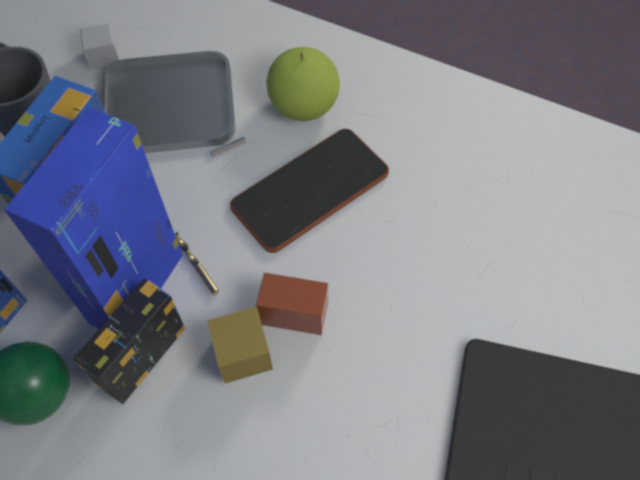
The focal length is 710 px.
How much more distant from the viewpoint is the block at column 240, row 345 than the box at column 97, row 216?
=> Around 7.9 cm deeper.
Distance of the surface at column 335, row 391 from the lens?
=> The camera is 60.4 cm from the surface at column 335, row 391.
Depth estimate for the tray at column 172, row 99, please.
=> 75.7 cm or so.
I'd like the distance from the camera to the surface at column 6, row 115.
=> Around 62.7 cm.
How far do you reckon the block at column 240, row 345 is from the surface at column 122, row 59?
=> I get 37.3 cm.
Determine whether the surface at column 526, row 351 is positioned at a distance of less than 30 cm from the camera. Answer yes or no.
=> No
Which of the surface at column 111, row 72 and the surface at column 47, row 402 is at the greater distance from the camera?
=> The more distant is the surface at column 111, row 72.
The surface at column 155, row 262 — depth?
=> 61.8 cm.
